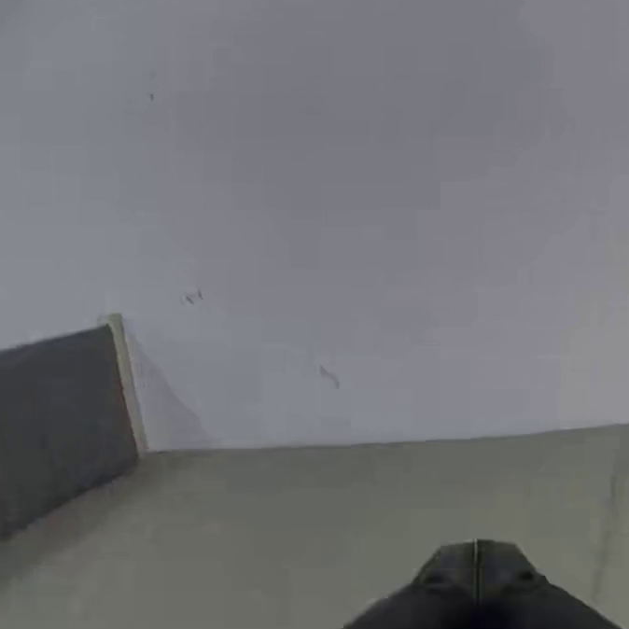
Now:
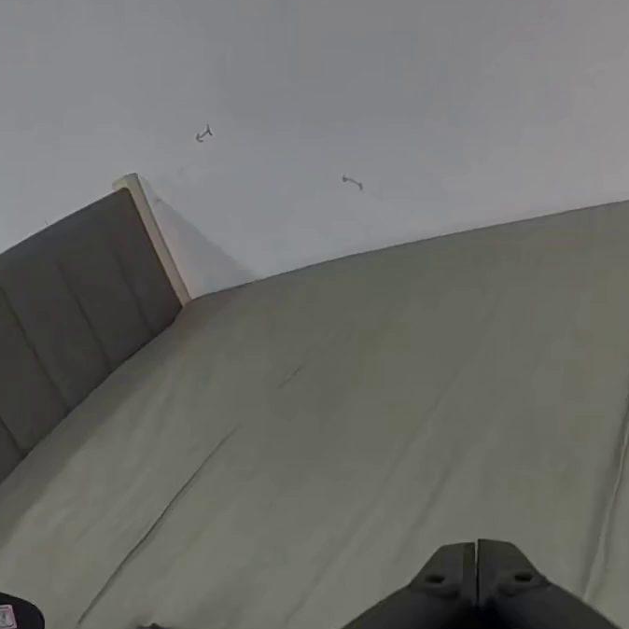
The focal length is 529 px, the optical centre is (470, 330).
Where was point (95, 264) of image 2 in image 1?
[65, 393]
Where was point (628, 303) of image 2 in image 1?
[586, 536]
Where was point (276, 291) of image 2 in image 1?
[238, 466]
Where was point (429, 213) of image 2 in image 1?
[398, 417]
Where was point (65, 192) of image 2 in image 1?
[48, 307]
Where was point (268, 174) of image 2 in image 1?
[249, 348]
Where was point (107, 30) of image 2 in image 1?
[125, 164]
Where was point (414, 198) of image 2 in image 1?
[386, 400]
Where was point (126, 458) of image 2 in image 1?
[70, 603]
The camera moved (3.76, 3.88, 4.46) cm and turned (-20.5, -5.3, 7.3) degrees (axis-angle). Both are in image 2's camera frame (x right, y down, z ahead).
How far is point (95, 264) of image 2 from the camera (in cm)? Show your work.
Same point in image 1: (65, 393)
Lens distortion: too large to triangulate
Estimated depth ~ 102.9 cm
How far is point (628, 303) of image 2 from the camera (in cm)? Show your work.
Same point in image 1: (586, 536)
Lens distortion: too large to triangulate
Estimated depth ~ 68.0 cm
